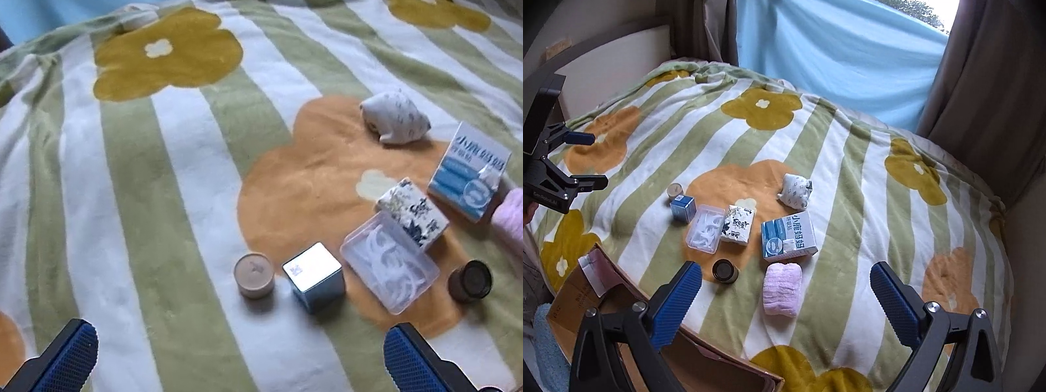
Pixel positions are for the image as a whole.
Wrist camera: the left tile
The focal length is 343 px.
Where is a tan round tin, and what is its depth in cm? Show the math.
Pixel: (254, 274)
Endpoints: (244, 255), (265, 296)
Apparent span = sqrt((265 - 244)^2 + (296 - 255)^2) = 46 px
Physical span ≈ 4.0 cm
Distance = focal length * physical span / apparent span = 343 * 4.0 / 46 = 29.8 cm
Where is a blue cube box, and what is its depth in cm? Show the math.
Pixel: (314, 284)
Endpoints: (292, 291), (340, 264)
Apparent span = sqrt((340 - 292)^2 + (291 - 264)^2) = 55 px
Physical span ≈ 4.3 cm
Distance = focal length * physical span / apparent span = 343 * 4.3 / 55 = 26.8 cm
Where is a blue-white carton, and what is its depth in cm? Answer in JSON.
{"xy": [470, 180], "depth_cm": 28.4}
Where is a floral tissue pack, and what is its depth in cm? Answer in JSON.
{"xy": [412, 214], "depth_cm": 28.1}
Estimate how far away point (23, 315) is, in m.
0.311
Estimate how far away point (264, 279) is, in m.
0.281
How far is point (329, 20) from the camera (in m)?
0.533
